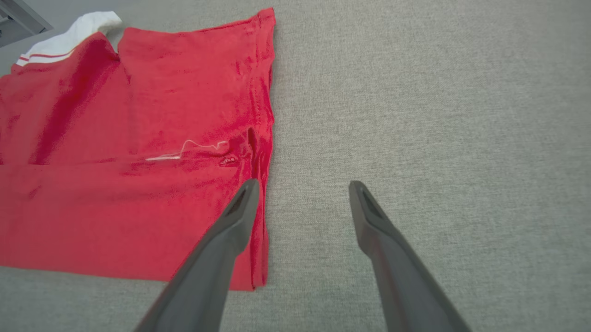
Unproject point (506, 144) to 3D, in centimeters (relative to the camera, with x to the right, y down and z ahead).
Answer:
(14.0, -1.3, 14.4)

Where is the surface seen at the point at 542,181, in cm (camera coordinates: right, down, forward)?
(15.3, 1.0, 13.2)

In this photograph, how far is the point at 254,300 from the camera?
0.453ft

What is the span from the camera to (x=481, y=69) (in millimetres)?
170

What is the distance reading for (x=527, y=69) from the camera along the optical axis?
165mm

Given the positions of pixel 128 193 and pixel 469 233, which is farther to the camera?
pixel 128 193

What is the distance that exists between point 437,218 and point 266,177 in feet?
0.365

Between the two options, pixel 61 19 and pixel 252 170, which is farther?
pixel 61 19

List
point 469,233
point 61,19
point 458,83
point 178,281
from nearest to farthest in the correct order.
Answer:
point 178,281 → point 469,233 → point 458,83 → point 61,19

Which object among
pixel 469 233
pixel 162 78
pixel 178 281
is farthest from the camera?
pixel 162 78

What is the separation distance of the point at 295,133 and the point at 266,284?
0.341 ft

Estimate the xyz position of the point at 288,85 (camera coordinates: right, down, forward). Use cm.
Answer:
(-0.4, -6.6, 19.0)

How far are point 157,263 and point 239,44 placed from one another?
19.6 cm

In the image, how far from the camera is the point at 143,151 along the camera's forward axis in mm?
185

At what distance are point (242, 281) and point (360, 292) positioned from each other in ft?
0.230

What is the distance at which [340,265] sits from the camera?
0.445 ft

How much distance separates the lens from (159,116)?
19.5 centimetres

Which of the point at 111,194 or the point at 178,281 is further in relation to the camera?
the point at 111,194

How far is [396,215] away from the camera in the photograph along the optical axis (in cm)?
13.9

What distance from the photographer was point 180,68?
214mm

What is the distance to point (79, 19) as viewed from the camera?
0.267m

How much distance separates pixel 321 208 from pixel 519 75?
0.182m

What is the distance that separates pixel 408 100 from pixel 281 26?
0.145 m
